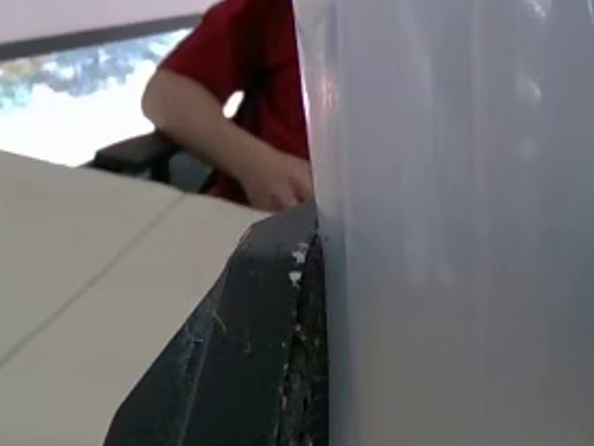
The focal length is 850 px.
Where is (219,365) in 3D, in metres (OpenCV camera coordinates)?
(-0.006, 0.012, 0.071)

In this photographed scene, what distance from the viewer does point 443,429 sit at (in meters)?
0.082

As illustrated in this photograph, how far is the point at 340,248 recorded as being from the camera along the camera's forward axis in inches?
3.34

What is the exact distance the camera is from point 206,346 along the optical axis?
0.074 metres

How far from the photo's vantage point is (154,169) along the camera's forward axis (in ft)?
3.103

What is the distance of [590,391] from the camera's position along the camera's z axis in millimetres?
80

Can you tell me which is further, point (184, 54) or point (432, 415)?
point (184, 54)

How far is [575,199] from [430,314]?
17 mm

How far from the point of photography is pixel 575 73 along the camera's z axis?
7.3 centimetres

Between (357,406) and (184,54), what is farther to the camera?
(184,54)

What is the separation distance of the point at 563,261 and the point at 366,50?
0.027 m

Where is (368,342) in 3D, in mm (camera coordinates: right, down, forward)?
(7, 12, 84)

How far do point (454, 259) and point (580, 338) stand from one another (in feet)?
0.047

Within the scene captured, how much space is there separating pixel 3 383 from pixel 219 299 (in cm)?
36.4

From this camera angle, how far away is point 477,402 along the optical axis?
8.0 cm

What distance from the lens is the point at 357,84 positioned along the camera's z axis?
8.0 cm

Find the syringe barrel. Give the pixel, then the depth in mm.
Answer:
(486,291), 78 mm
